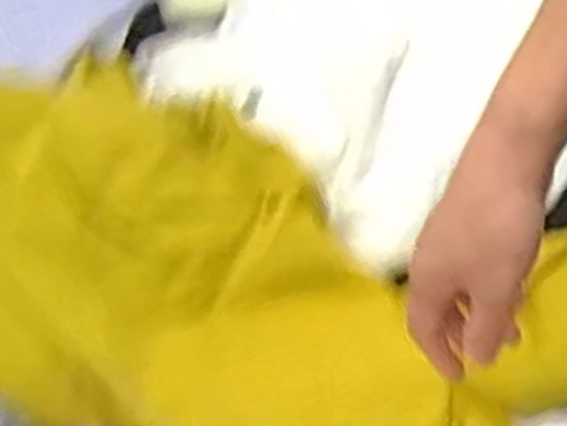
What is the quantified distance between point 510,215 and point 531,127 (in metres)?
0.04

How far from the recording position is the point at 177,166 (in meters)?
0.78

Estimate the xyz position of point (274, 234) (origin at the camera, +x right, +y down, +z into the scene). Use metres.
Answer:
(-0.006, 0.019, 0.760)

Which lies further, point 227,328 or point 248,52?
point 248,52

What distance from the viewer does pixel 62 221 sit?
75.2 centimetres

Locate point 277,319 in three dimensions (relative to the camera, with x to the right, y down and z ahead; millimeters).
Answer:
(-4, 86, 724)

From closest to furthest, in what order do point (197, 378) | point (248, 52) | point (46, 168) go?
point (197, 378)
point (46, 168)
point (248, 52)

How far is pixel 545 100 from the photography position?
1.225 feet

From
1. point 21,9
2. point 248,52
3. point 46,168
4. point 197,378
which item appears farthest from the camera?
point 21,9

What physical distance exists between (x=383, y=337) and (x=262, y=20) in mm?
349

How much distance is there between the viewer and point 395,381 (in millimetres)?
659

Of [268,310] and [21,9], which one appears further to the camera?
[21,9]

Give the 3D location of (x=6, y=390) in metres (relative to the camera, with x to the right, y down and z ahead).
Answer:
(-0.205, 0.135, 0.711)

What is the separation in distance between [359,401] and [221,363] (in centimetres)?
11.5

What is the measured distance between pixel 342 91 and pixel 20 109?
0.28 metres

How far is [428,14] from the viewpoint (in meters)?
0.86

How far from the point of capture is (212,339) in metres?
0.72

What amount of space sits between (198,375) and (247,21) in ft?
1.17

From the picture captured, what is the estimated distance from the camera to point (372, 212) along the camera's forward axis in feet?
2.42

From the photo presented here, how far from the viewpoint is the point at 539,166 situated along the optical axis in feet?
1.25

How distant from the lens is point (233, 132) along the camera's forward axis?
785 mm

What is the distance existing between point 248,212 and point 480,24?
306 mm
